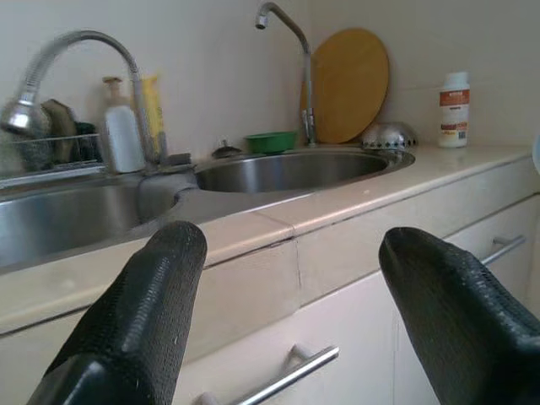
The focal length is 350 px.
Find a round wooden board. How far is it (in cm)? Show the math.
Location: (348, 85)
Edge pixels: (348, 29), (355, 137)
Size in the image = √((355 - 348)² + (137 - 29)²) = 108 px
True size ≈ 28.1 cm
Depth = focal length × true size / size in the image = 350 × 28.1 / 108 = 91.1 cm
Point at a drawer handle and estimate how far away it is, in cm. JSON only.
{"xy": [287, 376], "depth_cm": 31.8}
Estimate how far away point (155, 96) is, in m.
0.755
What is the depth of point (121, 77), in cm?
74.2
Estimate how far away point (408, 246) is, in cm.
8.9
